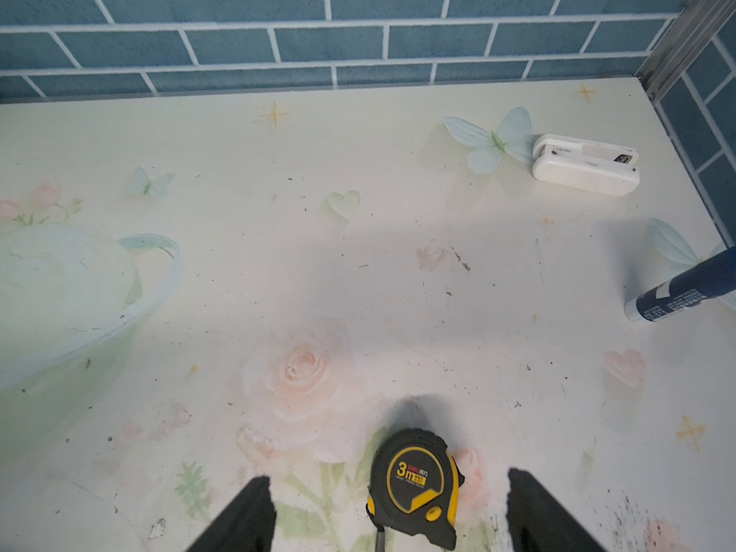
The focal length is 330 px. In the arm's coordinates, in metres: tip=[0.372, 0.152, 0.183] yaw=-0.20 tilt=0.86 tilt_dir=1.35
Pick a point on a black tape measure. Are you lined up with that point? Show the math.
Black tape measure: pixel (417, 478)
Spot straight below the gripper: (378, 465)
Gap right in the image ≈ 0.026 m
Gap up in the image ≈ -0.007 m
Image right, in the arm's axes = (cos(yaw), sin(yaw)) = (cos(-0.20), sin(-0.20)) = (0.980, -0.199)
Image up, in the arm's axes = (-sin(yaw), cos(yaw)) = (0.199, 0.980)
Move = gap right × image right + gap up × image up = 0.026 × (0.980, -0.199) + (-0.007) × (0.199, 0.980) = (0.024, -0.012) m
New position = tip + move = (0.372, 0.152) + (0.024, -0.012) = (0.396, 0.140) m
Length of the move = √(0.024² + (-0.012)²) = 0.027 m
Lined up (within 0.02 m)? 0.027 ≥ 0.02, so no
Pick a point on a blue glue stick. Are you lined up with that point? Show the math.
Blue glue stick: pixel (733, 269)
Spot straight below the gripper: (378, 465)
Gap right in the image ≈ 0.242 m
Gap up in the image ≈ 0.119 m
Image right, in the arm's axes = (cos(yaw), sin(yaw)) = (cos(-0.20), sin(-0.20)) = (0.980, -0.199)
Image up, in the arm's axes = (-sin(yaw), cos(yaw)) = (0.199, 0.980)
Move = gap right × image right + gap up × image up = 0.242 × (0.980, -0.199) + 0.119 × (0.199, 0.980) = (0.261, 0.068) m
New position = tip + move = (0.372, 0.152) + (0.261, 0.068) = (0.633, 0.220) m
Length of the move = √(0.261² + 0.068²) = 0.270 m
Lined up (within 0.02 m)? 0.270 ≥ 0.02, so no
